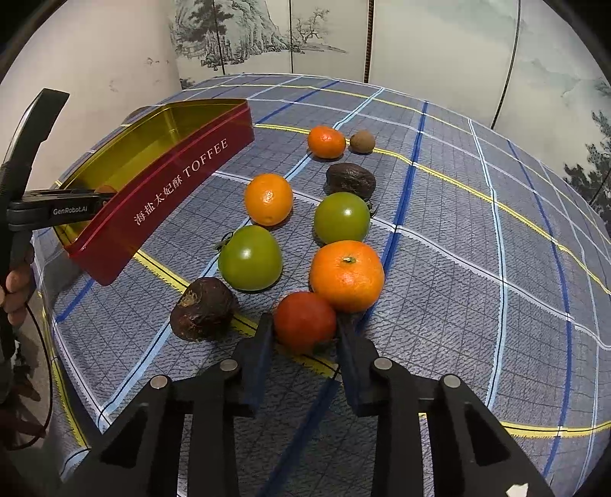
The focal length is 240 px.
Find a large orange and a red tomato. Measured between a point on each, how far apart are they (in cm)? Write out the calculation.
Large orange: at (346, 275), depth ≈ 11.2 cm
Red tomato: at (304, 319), depth ≈ 10.2 cm
Offset in the image plane ≈ 2.8 cm
Depth offset = 11.2 - 10.2 = 1.0 cm
Straight-line distance = √(offset in the image plane² + depth offset²) = √(2.8² + 1.0²) = 3.0 cm
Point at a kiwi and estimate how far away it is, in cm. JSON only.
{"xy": [362, 141], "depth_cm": 21.4}
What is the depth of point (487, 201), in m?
0.192
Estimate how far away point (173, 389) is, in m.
0.065
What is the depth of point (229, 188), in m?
0.198
